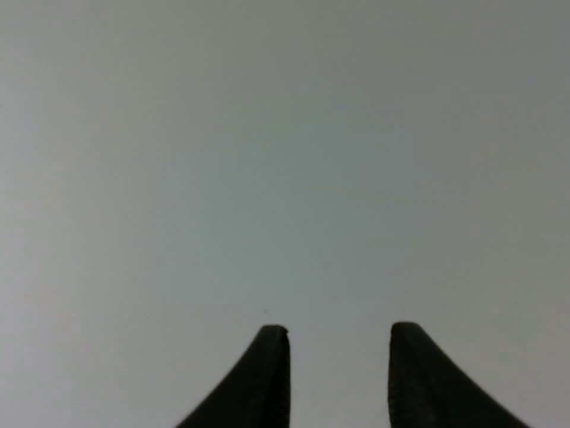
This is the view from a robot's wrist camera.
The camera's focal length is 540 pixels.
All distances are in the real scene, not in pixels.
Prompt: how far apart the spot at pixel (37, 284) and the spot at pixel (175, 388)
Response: Approx. 0.182 m.

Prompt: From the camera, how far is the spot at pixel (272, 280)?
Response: Approx. 0.541 m.

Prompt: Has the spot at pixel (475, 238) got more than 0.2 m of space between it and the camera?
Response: Yes.

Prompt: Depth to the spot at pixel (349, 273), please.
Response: Approx. 0.535 m.

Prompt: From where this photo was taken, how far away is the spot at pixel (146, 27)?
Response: Approx. 0.527 m.

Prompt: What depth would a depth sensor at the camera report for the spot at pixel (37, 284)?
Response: Approx. 0.584 m.

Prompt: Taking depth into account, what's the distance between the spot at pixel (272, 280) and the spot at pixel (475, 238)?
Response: Approx. 0.204 m.

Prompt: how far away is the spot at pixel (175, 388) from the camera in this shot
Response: Approx. 0.562 m.

